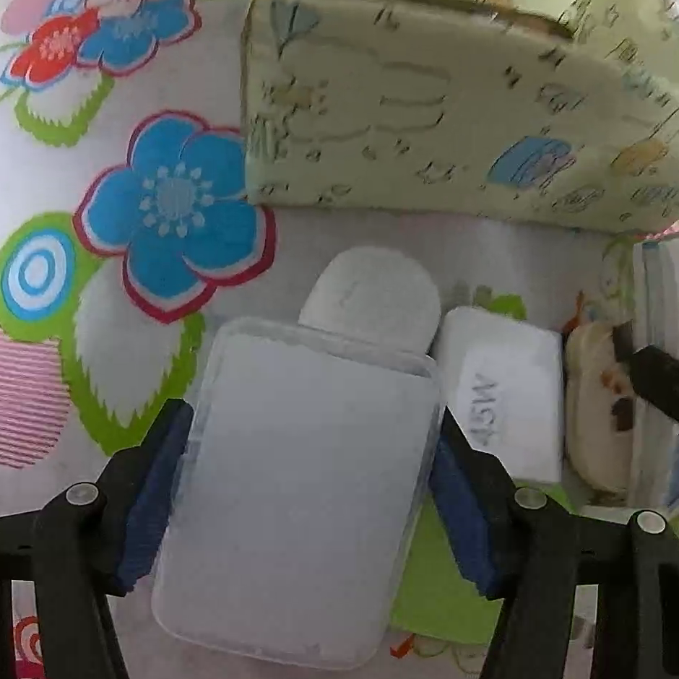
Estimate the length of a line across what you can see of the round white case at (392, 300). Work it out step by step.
True span: about 4.5 cm
Edges: (318, 278), (441, 315)
Span in the image = sqrt((441 - 318)^2 + (315 - 278)^2) = 128 px
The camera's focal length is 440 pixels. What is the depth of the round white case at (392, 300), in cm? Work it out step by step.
Depth = focal length * true span / span in the image = 440 * 4.5 / 128 = 15.5 cm
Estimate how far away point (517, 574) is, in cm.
5.7
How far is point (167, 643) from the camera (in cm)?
12.0
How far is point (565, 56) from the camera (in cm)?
8.8
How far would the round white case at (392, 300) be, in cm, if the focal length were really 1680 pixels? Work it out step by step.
Depth = focal length * true span / span in the image = 1680 * 4.5 / 128 = 59.1 cm
